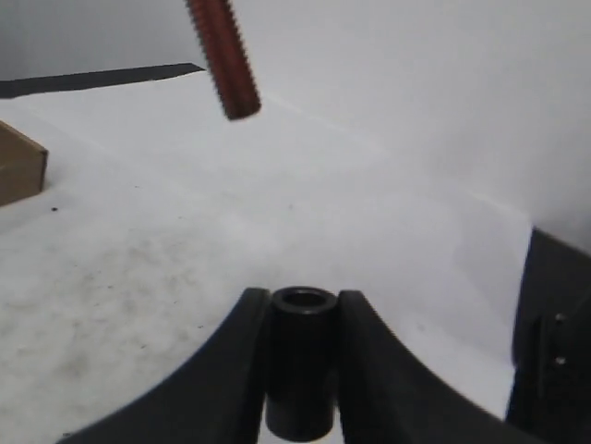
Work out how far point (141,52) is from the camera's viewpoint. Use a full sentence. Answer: In camera coordinates, point (141,52) has a depth of 87.9 cm.
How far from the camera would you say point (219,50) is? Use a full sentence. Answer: The z-distance from the camera to point (219,50) is 9.5 cm.
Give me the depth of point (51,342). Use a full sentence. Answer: The image puts point (51,342) at a depth of 27.8 cm.
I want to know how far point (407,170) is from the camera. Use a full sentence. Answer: Point (407,170) sits 68.9 cm from the camera.
